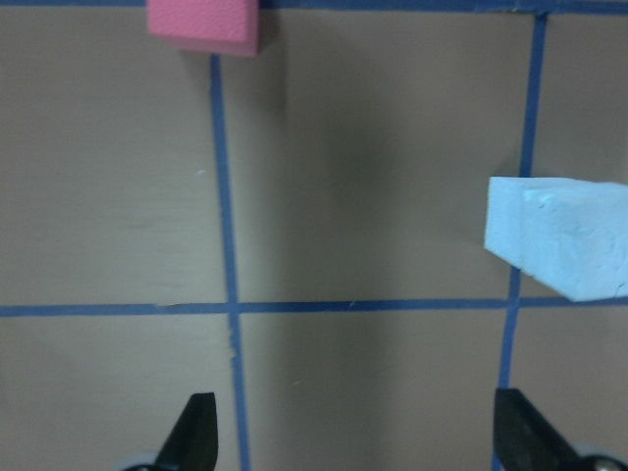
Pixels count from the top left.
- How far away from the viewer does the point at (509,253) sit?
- 14 inches
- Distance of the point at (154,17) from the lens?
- 11 inches
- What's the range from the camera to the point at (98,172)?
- 14 inches
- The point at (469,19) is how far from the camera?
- 13 inches
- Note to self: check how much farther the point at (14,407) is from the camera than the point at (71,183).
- 2 inches
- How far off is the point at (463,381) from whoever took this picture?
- 16 inches
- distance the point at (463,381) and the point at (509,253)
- 5 inches
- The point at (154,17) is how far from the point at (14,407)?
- 14 inches
